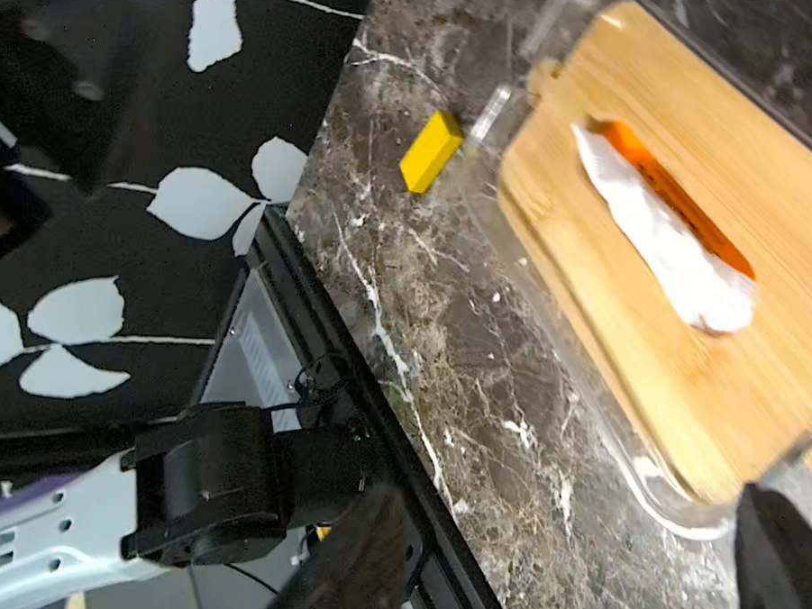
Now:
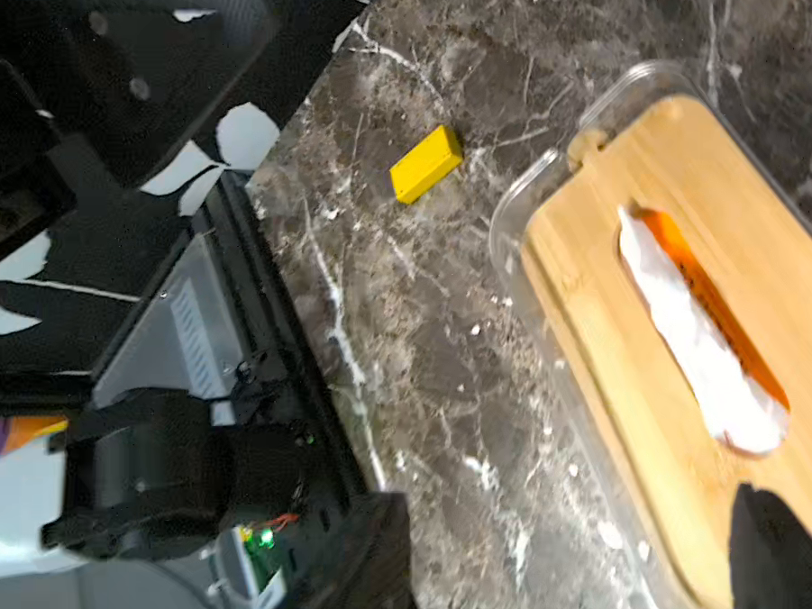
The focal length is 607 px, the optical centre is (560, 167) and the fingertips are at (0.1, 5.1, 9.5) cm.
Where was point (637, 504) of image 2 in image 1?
[627, 412]
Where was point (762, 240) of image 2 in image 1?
[713, 121]
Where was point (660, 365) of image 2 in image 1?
[630, 267]
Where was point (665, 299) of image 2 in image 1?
[621, 198]
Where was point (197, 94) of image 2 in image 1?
[126, 79]
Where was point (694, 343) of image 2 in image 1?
[653, 233]
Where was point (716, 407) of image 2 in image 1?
[681, 291]
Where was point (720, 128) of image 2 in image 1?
[656, 22]
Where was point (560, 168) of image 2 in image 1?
[519, 104]
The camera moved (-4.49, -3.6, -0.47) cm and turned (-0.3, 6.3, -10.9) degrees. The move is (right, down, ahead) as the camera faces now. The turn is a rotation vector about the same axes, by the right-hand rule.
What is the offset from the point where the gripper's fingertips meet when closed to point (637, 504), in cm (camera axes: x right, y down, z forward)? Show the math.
In image 1: (627, 412)
Lens distortion: small
Corrected for the turn = (627, 412) rotated by (0.3, -6.3, 10.9) degrees = (513, 410)
Disparity in x = 513 - 637 = -124 px
Pixels from centre = 513 - 560 = -47 px
Depth = (focal length * move right - pixels from centre * move ahead) / disparity = (607 * (-4.49) - (-47) * (-0.47)) / (-124) = (-2725.43 - 22.09) / (-124) = -2747.52 / (-124) = 22.2 cm
Right of the camera ≈ 2.8 cm
Down from the camera ≈ 11.5 cm
From the fingertips = (right, down, depth) - fingertips = (2.8, 11.5, 22.2) - (0.1, 5.1, 9.5) = (2.7, 6.4, 12.7) cm
Would the fingertips close on that exact spot? no
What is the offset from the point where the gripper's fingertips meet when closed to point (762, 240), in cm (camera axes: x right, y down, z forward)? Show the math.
In image 1: (713, 121)
Lens distortion: small
Corrected for the turn = (713, 121) rotated by (0.3, -6.3, 10.9) degrees = (650, 142)
Disparity in x = 650 - 762 = -112 px
Pixels from centre = 650 - 560 = 90 px
Depth = (focal length * move right - pixels from centre * move ahead) / disparity = (607 * (-4.49) - 90 * (-0.47)) / (-112) = (-2725.43 - (-42.3)) / (-112) = -2683.13 / (-112) = 24.0 cm
Right of the camera ≈ 8.0 cm
Down from the camera ≈ 2.7 cm
From the fingertips = (right, down, depth) - fingertips = (8.0, 2.7, 24.0) - (0.1, 5.1, 9.5) = (7.9, -2.4, 14.5) cm
Would the fingertips close on that exact spot? no
